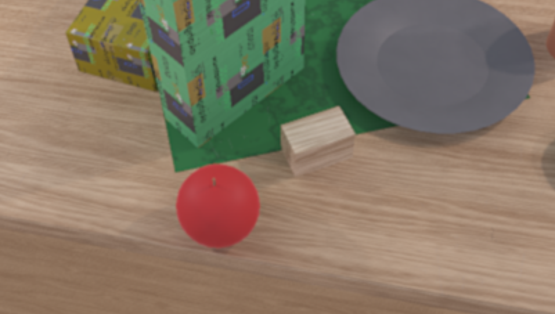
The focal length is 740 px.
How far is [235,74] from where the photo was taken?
761mm

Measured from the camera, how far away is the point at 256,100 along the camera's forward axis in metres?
0.826

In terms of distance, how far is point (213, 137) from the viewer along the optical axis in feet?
2.643

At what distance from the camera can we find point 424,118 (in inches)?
31.53

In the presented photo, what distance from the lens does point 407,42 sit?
874mm

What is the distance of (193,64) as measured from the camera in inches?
27.42

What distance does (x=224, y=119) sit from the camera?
0.801 m

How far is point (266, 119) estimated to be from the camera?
0.818 metres

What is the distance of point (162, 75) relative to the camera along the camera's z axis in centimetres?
74.5
